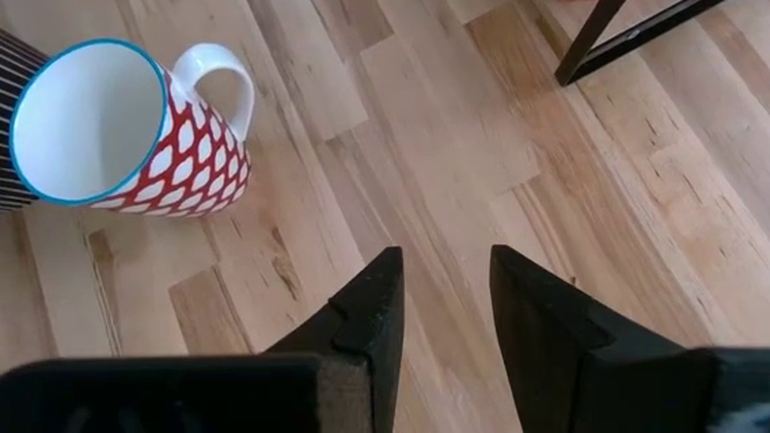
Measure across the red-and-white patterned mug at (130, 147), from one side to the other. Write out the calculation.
True size ≈ 8.1 cm
Edge pixels: (127, 211), (136, 47)
Size in the image = √((136 − 127)² + (211 − 47)²) = 164 px
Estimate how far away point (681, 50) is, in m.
0.285
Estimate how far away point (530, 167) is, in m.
0.283
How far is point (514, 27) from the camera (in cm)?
30.4
